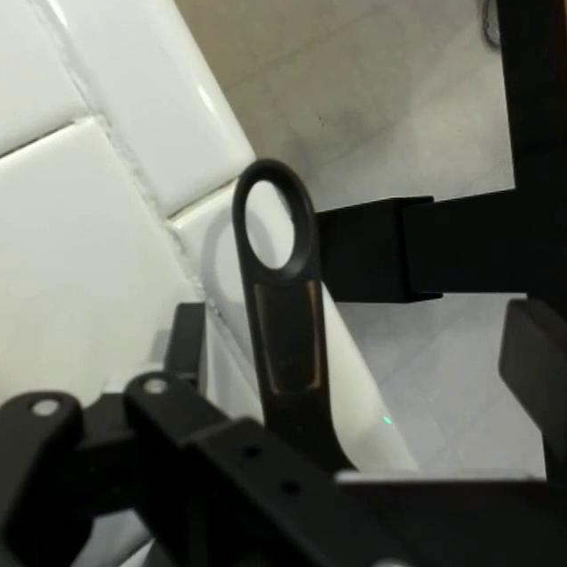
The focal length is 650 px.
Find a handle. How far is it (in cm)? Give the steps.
Pixel: (280, 288)
Edge pixels: (249, 322), (322, 312)
Size in the image = √((322 − 249)² + (322 − 312)²) = 74 px
Physical size ≈ 2.1 cm
Distance from the camera = focal length × physical size / size in the image = 650 × 2.1 / 74 = 18.4 cm
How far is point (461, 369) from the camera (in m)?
1.532
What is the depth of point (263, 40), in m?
1.323
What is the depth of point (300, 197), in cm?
18.8
